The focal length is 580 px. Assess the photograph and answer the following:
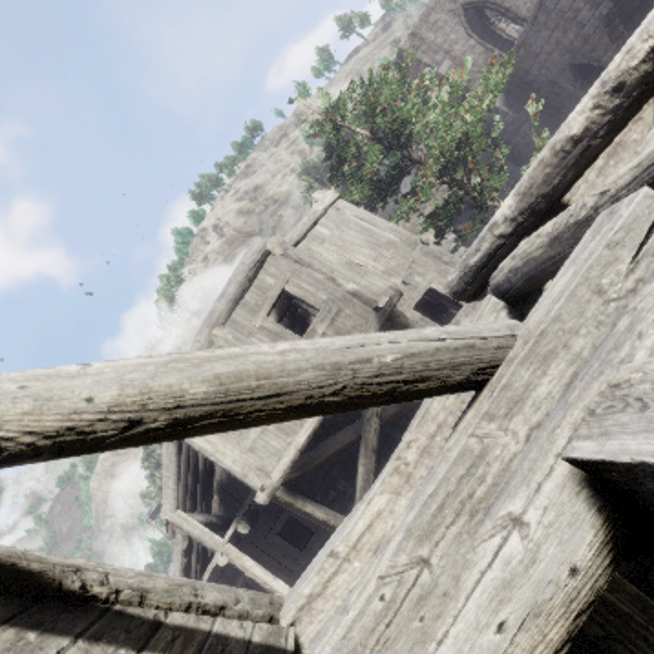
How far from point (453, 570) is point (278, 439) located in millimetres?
9125

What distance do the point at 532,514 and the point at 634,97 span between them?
15.1 feet

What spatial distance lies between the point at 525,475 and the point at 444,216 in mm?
15572

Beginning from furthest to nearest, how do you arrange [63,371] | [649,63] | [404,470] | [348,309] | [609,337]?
[348,309], [404,470], [649,63], [63,371], [609,337]

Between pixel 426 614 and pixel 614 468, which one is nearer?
pixel 614 468

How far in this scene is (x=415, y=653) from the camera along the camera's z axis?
324cm

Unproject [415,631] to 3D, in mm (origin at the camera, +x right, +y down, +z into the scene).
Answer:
(530, 1811, 3294)

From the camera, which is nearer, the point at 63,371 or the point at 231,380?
the point at 63,371

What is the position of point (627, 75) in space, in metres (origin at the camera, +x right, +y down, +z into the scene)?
(2.38, -1.95, 5.41)

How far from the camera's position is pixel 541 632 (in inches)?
73.5

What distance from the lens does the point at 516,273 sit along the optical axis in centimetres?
583

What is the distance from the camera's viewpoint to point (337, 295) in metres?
12.8

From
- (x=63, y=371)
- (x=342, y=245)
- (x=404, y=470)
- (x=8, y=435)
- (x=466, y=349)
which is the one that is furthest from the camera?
(x=342, y=245)

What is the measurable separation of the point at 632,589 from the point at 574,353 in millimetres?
1507

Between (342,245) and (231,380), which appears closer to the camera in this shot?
(231,380)

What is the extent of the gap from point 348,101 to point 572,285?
52.9 ft

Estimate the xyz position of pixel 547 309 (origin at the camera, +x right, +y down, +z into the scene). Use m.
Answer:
(1.33, -0.07, 3.80)

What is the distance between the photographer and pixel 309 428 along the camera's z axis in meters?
12.2

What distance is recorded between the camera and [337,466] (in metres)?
14.3

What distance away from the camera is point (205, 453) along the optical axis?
40.0ft

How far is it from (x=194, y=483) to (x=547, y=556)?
16028 millimetres

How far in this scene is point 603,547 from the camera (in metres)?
1.94

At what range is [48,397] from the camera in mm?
2595
